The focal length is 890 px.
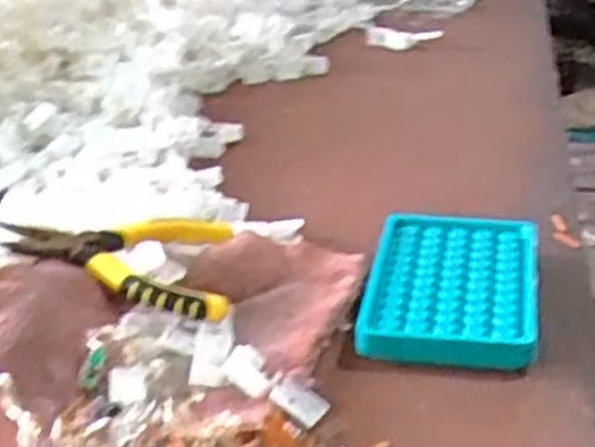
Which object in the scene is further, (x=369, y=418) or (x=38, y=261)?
(x=38, y=261)

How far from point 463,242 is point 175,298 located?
187 mm

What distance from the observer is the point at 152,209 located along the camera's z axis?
2.185ft

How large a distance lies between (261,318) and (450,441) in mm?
138

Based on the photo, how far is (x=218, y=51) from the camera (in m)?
0.962

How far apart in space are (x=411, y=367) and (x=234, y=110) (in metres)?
0.420

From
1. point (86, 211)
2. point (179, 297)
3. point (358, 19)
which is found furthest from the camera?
point (358, 19)

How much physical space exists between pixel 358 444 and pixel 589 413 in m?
0.118

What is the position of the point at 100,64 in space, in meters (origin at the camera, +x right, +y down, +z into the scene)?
(-0.196, -0.159, 0.884)

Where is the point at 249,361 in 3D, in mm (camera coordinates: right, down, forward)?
(-25, 72, 468)

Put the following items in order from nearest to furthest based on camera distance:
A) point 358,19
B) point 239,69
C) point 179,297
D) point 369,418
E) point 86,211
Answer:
1. point 369,418
2. point 179,297
3. point 86,211
4. point 239,69
5. point 358,19

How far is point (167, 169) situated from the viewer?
0.719m

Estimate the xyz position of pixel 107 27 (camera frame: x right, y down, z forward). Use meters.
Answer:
(-0.211, -0.217, 0.980)

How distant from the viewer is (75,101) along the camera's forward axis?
0.865 meters

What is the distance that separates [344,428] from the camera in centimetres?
45.9

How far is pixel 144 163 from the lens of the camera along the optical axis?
741 mm

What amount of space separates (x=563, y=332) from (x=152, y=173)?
35.5 centimetres

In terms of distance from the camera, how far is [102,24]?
98.1 cm

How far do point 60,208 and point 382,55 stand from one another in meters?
0.466

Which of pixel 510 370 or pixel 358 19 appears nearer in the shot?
pixel 510 370

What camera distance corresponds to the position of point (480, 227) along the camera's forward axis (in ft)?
1.905

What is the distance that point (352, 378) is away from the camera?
0.491 metres

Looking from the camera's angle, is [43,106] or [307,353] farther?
[43,106]
